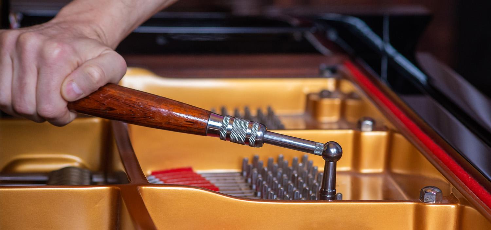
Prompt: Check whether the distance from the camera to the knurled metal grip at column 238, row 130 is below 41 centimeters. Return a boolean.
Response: False

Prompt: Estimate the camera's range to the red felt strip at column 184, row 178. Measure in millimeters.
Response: Around 891 millimeters

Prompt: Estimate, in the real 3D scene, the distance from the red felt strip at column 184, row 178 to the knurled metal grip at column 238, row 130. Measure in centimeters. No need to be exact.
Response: Around 17 centimeters

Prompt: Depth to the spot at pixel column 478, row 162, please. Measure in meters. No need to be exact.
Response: Around 0.77 meters

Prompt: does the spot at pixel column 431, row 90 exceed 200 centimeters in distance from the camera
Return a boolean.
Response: False

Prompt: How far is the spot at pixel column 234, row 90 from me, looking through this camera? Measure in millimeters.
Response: Around 1112 millimeters

